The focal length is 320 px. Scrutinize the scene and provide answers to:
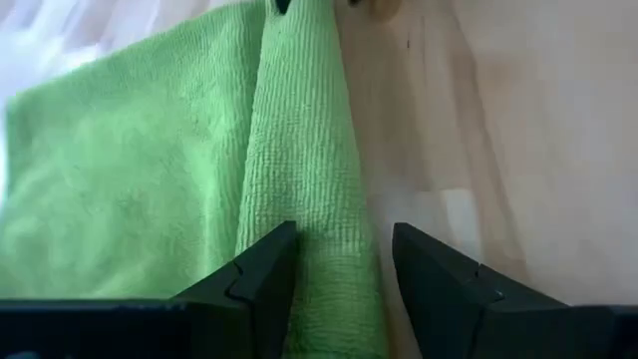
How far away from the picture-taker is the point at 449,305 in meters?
0.070

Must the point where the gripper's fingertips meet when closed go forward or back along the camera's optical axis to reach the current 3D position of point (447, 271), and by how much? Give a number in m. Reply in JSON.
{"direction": "back", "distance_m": 0.039}

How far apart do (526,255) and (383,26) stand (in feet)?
0.398

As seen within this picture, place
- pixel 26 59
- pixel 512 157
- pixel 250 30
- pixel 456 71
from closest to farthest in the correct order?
pixel 512 157, pixel 456 71, pixel 250 30, pixel 26 59

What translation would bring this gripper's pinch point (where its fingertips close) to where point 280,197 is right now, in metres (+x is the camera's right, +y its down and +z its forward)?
(-0.024, -0.014, 0.002)

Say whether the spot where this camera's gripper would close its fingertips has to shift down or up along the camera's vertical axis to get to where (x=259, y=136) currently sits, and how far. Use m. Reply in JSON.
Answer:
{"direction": "up", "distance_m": 0.037}

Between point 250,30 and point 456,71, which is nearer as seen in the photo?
point 456,71

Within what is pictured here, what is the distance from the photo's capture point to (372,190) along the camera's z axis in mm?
124

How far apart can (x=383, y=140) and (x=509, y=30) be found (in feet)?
0.247

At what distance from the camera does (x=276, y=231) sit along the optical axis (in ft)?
0.313

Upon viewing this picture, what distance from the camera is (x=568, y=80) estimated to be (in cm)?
12.2

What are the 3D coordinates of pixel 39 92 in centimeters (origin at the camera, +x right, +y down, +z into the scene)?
(-17.1, -5.5, 19.3)

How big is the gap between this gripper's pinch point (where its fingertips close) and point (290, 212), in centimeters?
2.2

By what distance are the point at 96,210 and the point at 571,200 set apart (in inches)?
7.83

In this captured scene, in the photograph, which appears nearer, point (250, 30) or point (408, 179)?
point (408, 179)

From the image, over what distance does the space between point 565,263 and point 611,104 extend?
63mm

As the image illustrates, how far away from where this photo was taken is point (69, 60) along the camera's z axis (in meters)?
0.224

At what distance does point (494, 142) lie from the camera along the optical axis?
0.119 meters

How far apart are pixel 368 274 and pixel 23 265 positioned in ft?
0.557

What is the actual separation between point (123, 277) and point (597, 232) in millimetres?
177

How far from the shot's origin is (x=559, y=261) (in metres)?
0.098

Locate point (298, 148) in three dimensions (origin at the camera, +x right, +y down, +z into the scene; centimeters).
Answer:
(-0.8, -1.2, 11.6)

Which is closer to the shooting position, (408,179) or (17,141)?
(408,179)

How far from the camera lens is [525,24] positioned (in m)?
0.138

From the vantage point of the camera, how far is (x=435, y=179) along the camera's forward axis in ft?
0.391

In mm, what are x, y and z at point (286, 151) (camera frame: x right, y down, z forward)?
(-13, -11, 117)

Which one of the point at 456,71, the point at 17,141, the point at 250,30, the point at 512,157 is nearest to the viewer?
the point at 512,157
